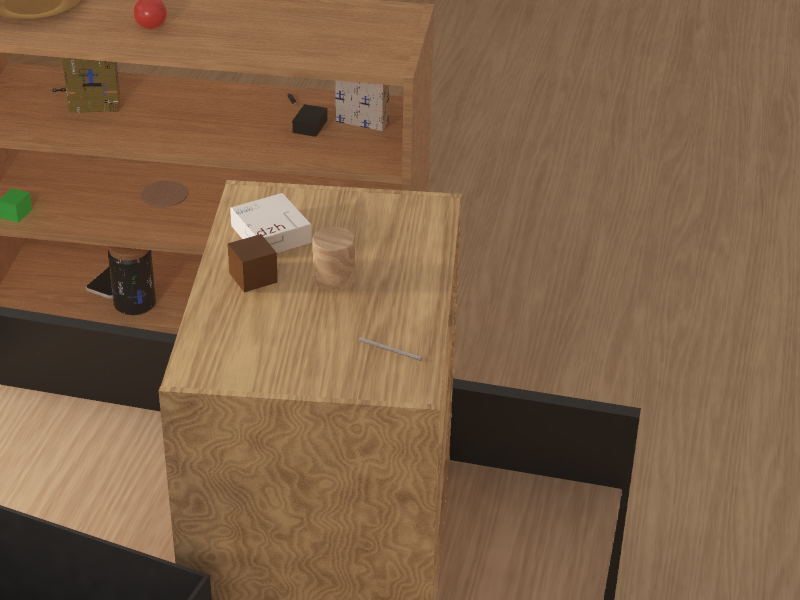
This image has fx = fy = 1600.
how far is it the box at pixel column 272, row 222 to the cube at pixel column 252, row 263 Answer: approx. 0.3 feet
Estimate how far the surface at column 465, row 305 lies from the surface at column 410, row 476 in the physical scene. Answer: approx. 7.8 feet
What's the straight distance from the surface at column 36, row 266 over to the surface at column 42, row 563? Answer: approx. 5.5 feet
